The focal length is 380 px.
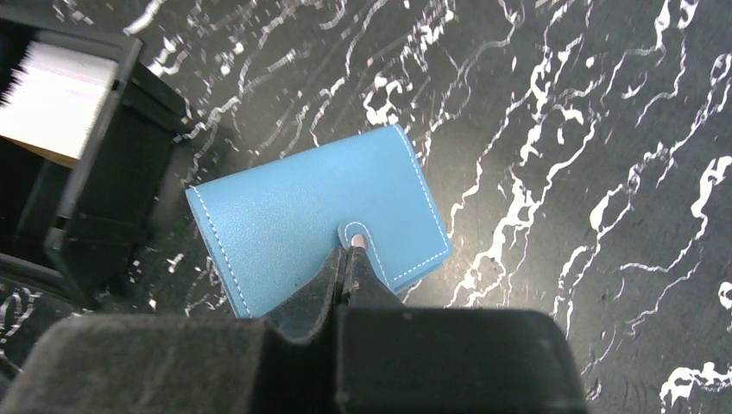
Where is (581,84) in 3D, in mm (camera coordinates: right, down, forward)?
(169, -100, 293)

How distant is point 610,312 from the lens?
0.864 ft

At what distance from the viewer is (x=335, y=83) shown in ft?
1.001

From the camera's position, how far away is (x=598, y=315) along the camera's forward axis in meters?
0.263

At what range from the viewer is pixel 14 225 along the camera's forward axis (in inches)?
11.63

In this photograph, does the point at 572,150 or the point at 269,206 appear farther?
the point at 572,150

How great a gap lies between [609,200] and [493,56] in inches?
5.64

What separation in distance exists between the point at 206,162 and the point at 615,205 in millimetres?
317

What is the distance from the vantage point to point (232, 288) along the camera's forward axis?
0.459ft

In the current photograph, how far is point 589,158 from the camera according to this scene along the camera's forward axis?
283 mm

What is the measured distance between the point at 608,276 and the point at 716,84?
174mm

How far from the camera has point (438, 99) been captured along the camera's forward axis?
11.72 inches

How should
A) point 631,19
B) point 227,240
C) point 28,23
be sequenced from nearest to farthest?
point 227,240
point 28,23
point 631,19

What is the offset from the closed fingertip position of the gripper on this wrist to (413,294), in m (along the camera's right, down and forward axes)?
(0.042, 0.044, 0.124)

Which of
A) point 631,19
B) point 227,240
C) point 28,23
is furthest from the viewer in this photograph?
point 631,19

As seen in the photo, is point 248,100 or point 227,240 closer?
point 227,240

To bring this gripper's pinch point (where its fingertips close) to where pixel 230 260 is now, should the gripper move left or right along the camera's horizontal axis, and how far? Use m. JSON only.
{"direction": "left", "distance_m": 0.044}

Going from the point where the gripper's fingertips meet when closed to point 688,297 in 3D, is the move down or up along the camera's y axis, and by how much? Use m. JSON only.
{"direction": "down", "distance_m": 0.044}

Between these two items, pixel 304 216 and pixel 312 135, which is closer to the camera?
pixel 304 216

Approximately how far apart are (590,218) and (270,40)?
29.2 cm

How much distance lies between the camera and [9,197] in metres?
0.288

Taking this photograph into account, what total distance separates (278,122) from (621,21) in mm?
290

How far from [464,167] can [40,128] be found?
0.983 feet

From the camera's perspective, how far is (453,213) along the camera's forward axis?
0.282 meters

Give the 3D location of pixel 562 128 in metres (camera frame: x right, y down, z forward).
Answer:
(0.151, -0.064, 0.288)

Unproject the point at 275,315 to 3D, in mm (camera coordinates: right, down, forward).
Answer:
(-19, 22, 80)

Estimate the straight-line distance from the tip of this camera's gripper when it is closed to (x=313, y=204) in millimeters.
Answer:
26
